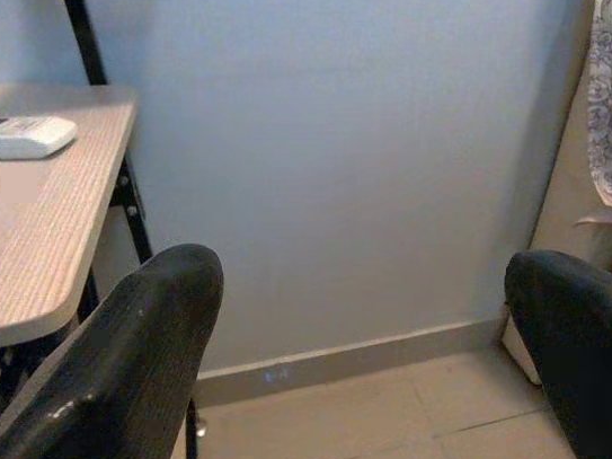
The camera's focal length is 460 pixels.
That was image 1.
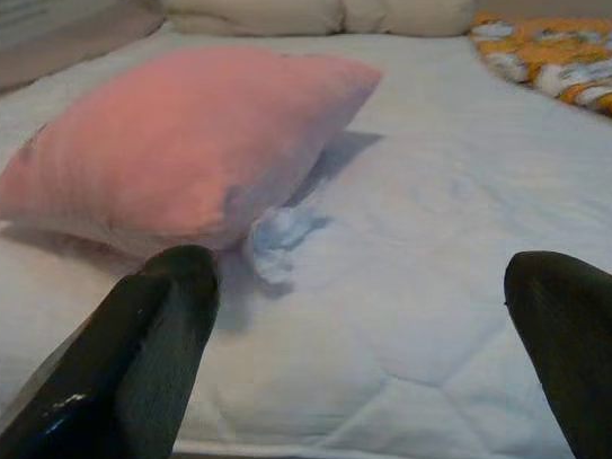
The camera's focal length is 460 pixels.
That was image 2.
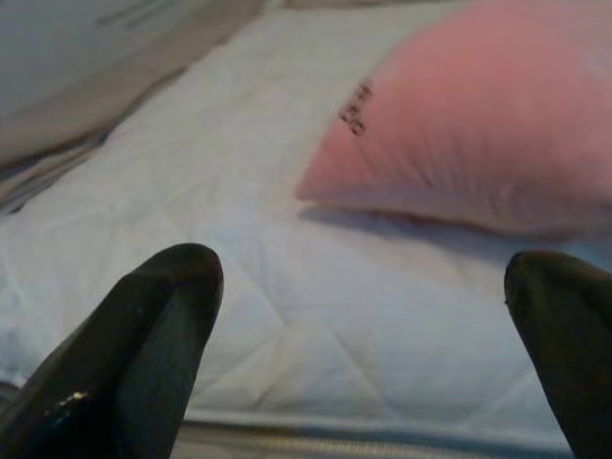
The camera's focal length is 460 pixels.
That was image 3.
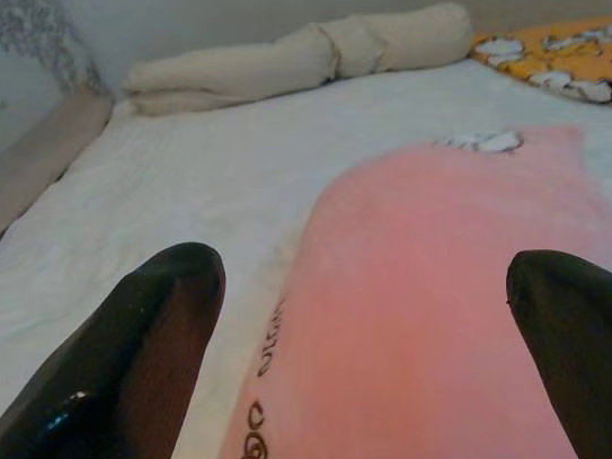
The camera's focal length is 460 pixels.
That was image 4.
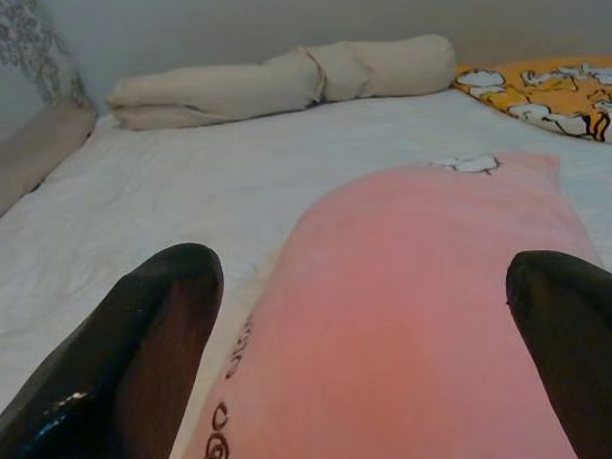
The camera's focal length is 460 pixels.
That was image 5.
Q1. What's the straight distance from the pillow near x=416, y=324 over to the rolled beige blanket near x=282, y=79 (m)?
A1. 0.895 metres

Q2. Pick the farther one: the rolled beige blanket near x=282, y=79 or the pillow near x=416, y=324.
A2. the rolled beige blanket

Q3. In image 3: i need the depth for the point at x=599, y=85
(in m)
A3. 0.296 metres

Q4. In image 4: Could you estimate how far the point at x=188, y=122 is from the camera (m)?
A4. 0.957 metres

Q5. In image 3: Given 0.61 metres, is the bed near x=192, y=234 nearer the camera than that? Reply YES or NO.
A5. YES

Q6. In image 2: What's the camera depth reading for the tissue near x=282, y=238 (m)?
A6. 0.416 metres

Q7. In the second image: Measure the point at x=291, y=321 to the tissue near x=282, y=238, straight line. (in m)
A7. 0.082 metres

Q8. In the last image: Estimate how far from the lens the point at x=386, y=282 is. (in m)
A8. 0.231 metres

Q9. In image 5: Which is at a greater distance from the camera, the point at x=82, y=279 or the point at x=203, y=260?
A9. the point at x=82, y=279

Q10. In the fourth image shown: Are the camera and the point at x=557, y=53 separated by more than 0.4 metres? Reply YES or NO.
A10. YES

